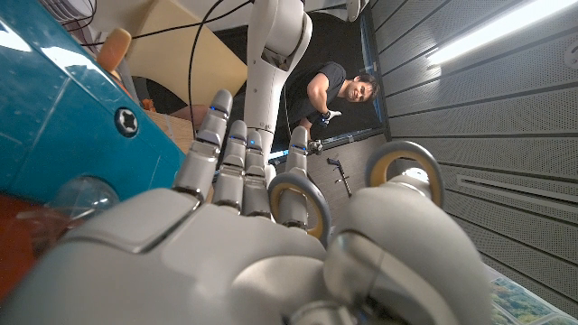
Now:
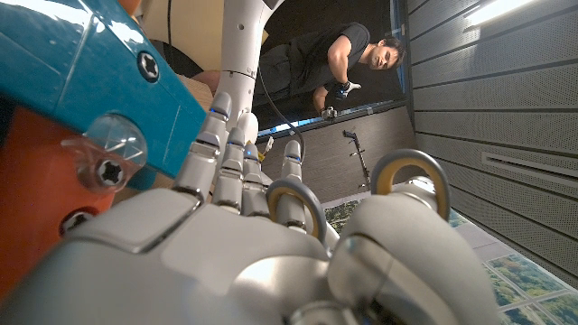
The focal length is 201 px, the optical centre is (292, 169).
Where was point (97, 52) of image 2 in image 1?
[69, 116]
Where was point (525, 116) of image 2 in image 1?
[489, 141]
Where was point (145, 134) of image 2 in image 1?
[119, 193]
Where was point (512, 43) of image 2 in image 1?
[469, 79]
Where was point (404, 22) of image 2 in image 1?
[375, 60]
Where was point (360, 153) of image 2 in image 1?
[345, 180]
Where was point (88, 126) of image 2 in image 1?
[52, 195]
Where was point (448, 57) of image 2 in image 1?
[417, 90]
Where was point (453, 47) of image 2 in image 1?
[420, 81]
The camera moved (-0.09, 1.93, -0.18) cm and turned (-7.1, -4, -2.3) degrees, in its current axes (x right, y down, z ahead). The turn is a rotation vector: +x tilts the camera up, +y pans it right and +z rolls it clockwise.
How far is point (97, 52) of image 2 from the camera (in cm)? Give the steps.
Same point in image 1: (69, 116)
Lens distortion: small, but non-square pixels can throw off triangulation
Estimated depth ≈ 13.6 cm
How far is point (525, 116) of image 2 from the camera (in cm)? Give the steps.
Same point in image 1: (489, 141)
Lens distortion: small
Corrected for the turn = (489, 141) rotated by (7.1, 4, 2.3) degrees = (526, 121)
Disparity in y = 121 - 116 = 5 px, too small to triangulate
Estimated depth ≈ 110.6 cm
